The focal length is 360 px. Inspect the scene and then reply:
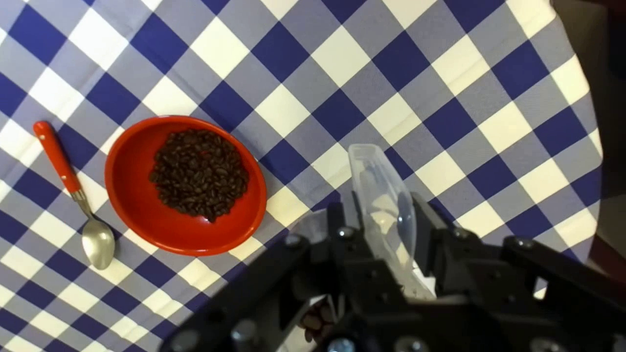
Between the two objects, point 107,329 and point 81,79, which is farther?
point 107,329

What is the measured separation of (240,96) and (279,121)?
1.91 inches

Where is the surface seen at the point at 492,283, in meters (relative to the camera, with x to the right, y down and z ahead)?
(0.047, 0.029, 0.095)

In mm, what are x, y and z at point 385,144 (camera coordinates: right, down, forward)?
(82, -35, 406)

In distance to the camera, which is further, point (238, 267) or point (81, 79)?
point (238, 267)

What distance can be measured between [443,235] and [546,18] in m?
0.32

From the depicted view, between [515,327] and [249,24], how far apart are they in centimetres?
34.3

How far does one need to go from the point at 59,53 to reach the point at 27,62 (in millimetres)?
38

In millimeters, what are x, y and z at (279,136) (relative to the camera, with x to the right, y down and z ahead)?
(-38, -45, 403)

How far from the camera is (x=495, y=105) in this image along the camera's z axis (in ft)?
1.26

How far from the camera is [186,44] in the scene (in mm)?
359

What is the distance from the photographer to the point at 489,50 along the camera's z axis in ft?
1.17

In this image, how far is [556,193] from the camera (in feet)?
1.42

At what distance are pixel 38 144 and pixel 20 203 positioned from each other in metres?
0.09

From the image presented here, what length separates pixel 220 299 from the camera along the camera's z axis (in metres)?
0.10

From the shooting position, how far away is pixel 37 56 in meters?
0.37

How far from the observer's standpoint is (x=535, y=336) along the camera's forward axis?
0.245 feet

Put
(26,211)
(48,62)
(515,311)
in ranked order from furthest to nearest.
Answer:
(26,211), (48,62), (515,311)

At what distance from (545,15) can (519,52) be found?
1.44 inches

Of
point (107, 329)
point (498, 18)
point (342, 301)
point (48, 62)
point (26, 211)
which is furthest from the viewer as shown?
point (107, 329)

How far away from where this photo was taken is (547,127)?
39.4 cm

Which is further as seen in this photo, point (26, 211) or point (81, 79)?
point (26, 211)

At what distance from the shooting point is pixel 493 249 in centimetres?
12.6
